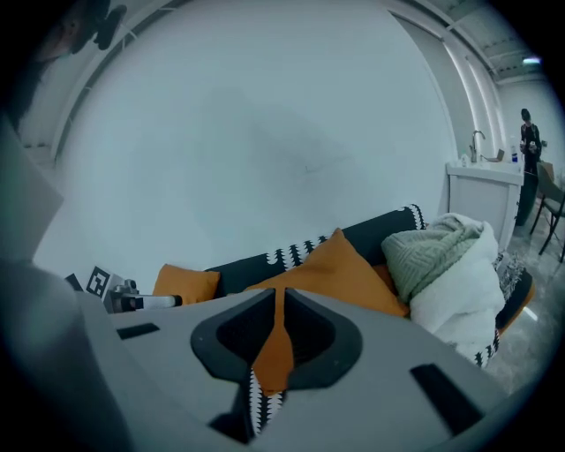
Prompt: Check if the pillow located at (341, 269) is closer to camera than pixel (293, 175).
Response: Yes

Prompt: am i right that pixel (199, 175) is further from camera than pixel (361, 267)
Response: Yes

Prompt: What's the z-distance of pixel (388, 229) from the camera, in inches? No need to be exact. Number only.
Response: 20

